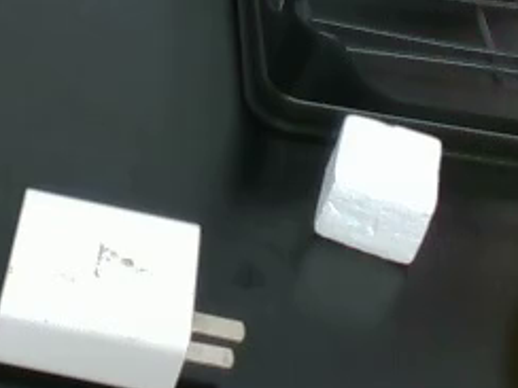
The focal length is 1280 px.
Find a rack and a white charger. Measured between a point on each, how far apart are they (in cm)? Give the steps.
Rack: pixel (372, 11), depth: about 52.3 cm
White charger: pixel (98, 291), depth: about 35.5 cm
Offset in the image plane: about 13.7 cm
Depth offset = 52.3 - 35.5 = 16.8 cm
Straight-line distance = sqrt(offset in the image plane^2 + depth offset^2) = sqrt(13.7^2 + 16.8^2) = 21.7 cm
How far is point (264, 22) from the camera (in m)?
0.492
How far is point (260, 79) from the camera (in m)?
0.477
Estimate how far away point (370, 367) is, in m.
0.393
